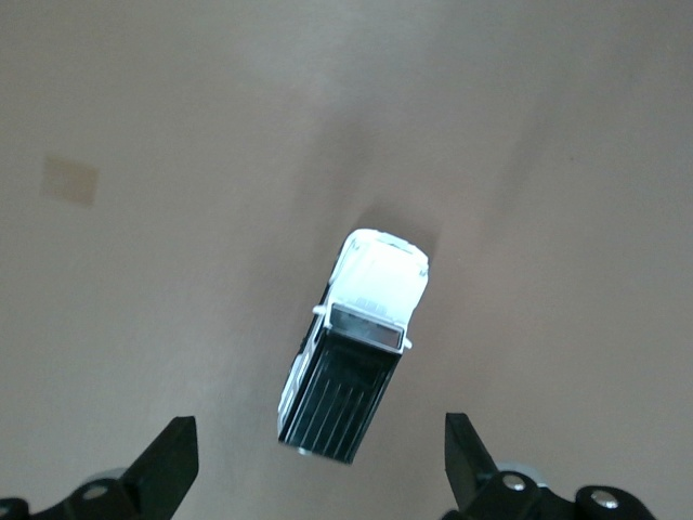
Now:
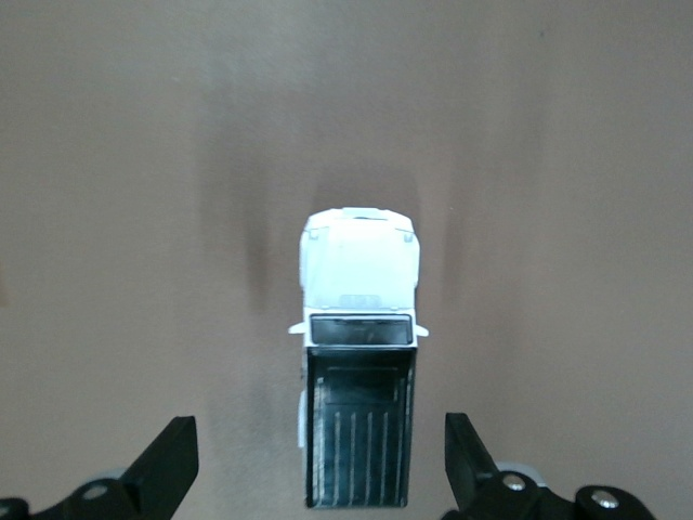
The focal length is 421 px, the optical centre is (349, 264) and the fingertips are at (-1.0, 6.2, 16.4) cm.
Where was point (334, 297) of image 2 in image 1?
[354, 296]
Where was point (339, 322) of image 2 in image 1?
[351, 316]
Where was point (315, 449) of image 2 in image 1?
[302, 401]
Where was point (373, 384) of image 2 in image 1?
[361, 369]
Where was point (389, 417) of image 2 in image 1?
[363, 396]
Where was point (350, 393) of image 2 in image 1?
[342, 370]
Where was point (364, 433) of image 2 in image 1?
[341, 402]
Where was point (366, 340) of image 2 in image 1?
[367, 336]
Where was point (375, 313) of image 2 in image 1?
[379, 319]
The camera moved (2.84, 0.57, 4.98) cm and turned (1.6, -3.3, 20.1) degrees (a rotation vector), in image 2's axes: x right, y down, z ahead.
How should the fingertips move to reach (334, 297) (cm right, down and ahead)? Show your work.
In image 1: (354, 296)
Lens distortion: small
Corrected for the turn = (354, 296) rotated by (-1.6, 3.3, -20.1) degrees = (391, 300)
Disparity in x = 391 − 334 = 57 px
Pixels from centre = 391 − 349 = 42 px
Depth = (focal length × move right − pixels from centre × move ahead) ÷ disparity = (421 × 2.84 − 42 × 4.98) ÷ 57 = (1195.64 − 209.16) ÷ 57 = 986.48 ÷ 57 = 17.3 cm
Right of the camera = (x − centre x) × depth ÷ focal length = (334 − 349) × 17.3 ÷ 421 = -0.6 cm
Down from the camera = (y − centre y) × depth ÷ focal length = (297 − 264) × 17.3 ÷ 421 = 1.4 cm
From the fingertips = (right, down, depth) − fingertips = (-0.6, 1.4, 17.3) − (-1.0, 6.2, 16.4) = (0.4, -4.8, 0.9) cm
Between the fingers? no
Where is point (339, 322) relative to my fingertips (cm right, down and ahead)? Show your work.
In image 1: (351, 316)
Lens distortion: small
Corrected for the turn = (351, 316) rotated by (-1.6, 3.3, -20.1) degrees = (395, 320)
Disparity in x = 395 − 339 = 56 px
Pixels from centre = 395 − 349 = 46 px
Depth = (focal length × move right − pixels from centre × move ahead) ÷ disparity = (421 × 2.84 − 46 × 4.98) ÷ 56 = (1195.64 − 229.08) ÷ 56 = 966.56 ÷ 56 = 17.3 cm
Right of the camera = (x − centre x) × depth ÷ focal length = (339 − 349) × 17.3 ÷ 421 = -0.4 cm
Down from the camera = (y − centre y) × depth ÷ focal length = (322 − 264) × 17.3 ÷ 421 = 2.4 cm
From the fingertips = (right, down, depth) − fingertips = (-0.4, 2.4, 17.3) − (-1.0, 6.2, 16.4) = (0.6, -3.8, 0.9) cm
Between the fingers? no
